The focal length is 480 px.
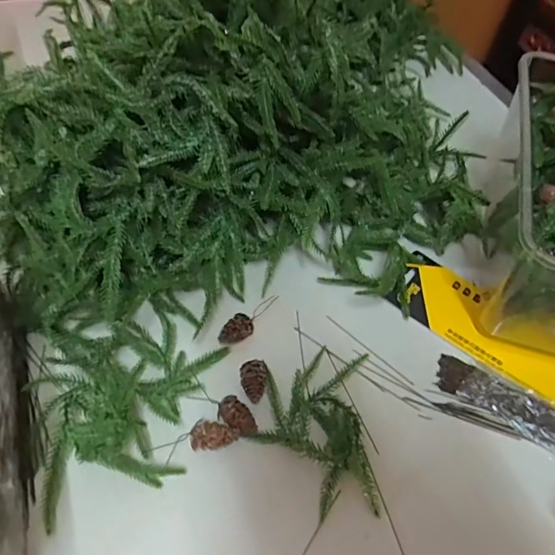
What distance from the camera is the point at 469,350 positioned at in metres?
0.452

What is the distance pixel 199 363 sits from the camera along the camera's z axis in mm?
420

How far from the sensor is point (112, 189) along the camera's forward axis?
39.0 cm

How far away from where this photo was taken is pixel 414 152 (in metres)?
0.563

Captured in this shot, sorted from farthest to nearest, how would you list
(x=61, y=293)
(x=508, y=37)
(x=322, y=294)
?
(x=508, y=37)
(x=322, y=294)
(x=61, y=293)

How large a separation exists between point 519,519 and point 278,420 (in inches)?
7.95

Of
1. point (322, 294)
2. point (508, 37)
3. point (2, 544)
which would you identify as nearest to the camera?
point (2, 544)

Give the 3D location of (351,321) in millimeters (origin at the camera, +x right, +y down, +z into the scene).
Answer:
(71, 43, 461)

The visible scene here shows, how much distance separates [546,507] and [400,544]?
0.123 meters

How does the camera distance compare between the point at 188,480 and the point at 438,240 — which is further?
the point at 438,240

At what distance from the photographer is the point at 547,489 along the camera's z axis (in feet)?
1.254

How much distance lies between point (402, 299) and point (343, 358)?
0.090 m

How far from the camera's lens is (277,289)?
481mm

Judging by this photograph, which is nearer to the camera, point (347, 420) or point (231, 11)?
point (347, 420)

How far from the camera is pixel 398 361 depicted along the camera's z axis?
0.442 m

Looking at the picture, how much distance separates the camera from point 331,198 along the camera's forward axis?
46.8cm

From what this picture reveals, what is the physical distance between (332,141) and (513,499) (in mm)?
359

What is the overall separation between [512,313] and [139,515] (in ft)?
1.157

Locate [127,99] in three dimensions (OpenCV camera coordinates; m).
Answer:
(-0.126, -0.149, 0.402)

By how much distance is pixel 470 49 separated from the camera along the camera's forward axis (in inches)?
49.12

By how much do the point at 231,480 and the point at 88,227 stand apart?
0.227 metres

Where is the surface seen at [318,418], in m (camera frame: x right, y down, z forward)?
(0.034, 0.118, 0.402)

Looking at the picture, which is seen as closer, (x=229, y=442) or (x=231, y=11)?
(x=229, y=442)
